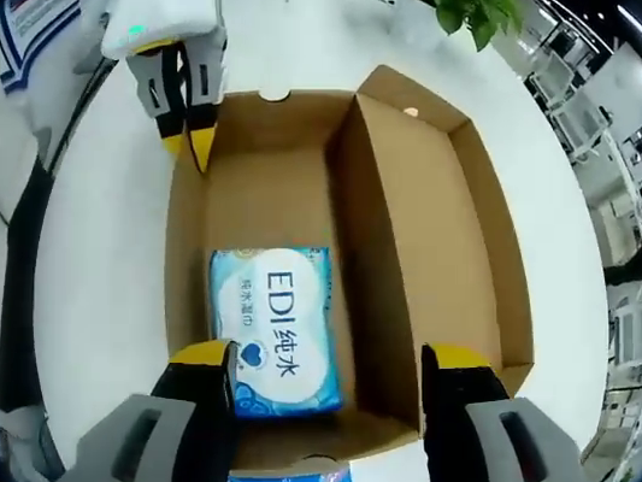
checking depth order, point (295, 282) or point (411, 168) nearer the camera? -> The nearer one is point (295, 282).
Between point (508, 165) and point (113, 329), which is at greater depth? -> It would be point (508, 165).
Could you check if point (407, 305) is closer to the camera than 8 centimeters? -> Nope.
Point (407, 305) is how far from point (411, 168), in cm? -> I'd say 11.9 centimeters.
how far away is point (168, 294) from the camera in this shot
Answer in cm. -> Its depth is about 13.4 centimeters.
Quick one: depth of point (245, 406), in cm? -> Roughly 15.3 centimeters.
